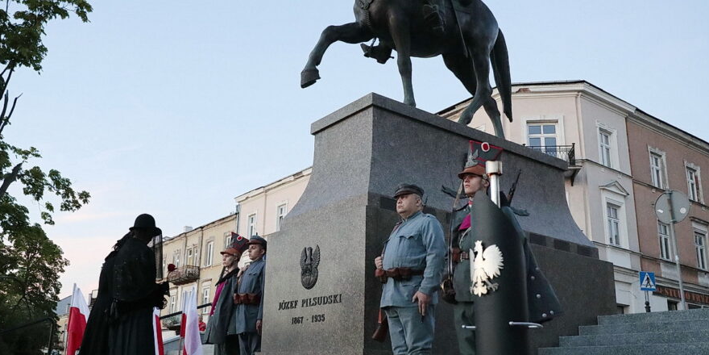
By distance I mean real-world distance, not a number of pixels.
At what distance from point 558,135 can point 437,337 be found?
85.6 feet

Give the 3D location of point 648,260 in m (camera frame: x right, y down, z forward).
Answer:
(12.80, 3.59, 30.70)

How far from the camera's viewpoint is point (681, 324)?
7243 mm

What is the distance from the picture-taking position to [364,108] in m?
7.21

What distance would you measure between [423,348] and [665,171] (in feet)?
107

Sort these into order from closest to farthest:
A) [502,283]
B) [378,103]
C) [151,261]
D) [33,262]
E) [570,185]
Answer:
[502,283] < [151,261] < [378,103] < [570,185] < [33,262]

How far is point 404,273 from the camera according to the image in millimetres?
5412

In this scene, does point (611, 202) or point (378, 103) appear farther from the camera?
point (611, 202)

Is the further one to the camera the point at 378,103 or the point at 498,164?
the point at 378,103

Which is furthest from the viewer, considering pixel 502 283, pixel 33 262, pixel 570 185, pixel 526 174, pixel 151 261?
pixel 33 262

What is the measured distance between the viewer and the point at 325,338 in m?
6.37

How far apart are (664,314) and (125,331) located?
550cm

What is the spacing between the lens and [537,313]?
3.90 m

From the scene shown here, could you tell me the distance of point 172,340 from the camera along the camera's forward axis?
16899 mm

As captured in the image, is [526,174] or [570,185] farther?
[570,185]

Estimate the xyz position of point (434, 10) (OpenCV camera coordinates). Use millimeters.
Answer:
(915, -1908, 8009)

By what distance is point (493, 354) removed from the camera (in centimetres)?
312

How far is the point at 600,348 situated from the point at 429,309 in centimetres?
271

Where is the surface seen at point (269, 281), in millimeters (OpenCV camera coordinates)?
(-915, 1123, 7568)

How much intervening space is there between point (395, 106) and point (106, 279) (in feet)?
10.9

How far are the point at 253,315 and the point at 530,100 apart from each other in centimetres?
2554

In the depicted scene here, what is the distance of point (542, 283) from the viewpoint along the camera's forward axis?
4.16 m

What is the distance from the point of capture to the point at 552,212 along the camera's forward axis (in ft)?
28.6
